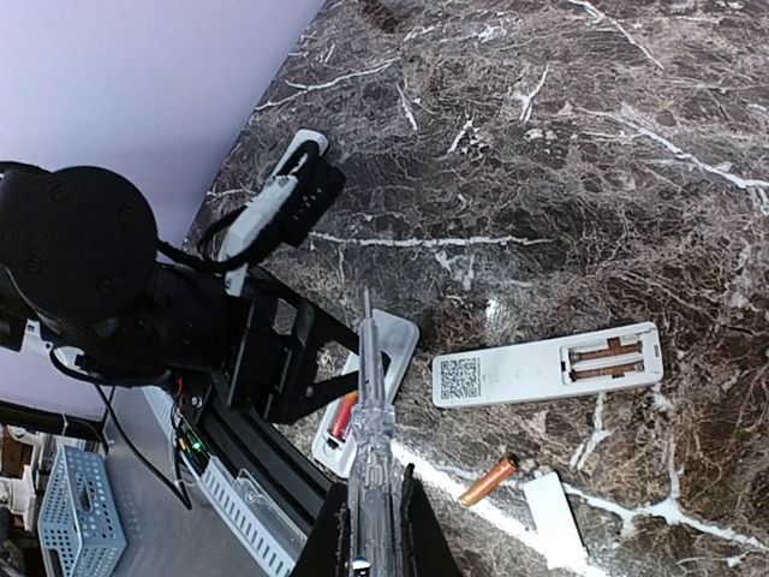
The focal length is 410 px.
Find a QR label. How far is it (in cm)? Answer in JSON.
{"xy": [460, 373], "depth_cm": 26.0}
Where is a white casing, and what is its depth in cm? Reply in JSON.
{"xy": [530, 372], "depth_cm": 23.4}
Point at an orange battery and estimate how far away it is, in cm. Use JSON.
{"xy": [506, 468], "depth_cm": 23.3}
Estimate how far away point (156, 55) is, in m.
0.518
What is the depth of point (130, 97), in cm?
51.4
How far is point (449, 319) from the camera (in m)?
0.302
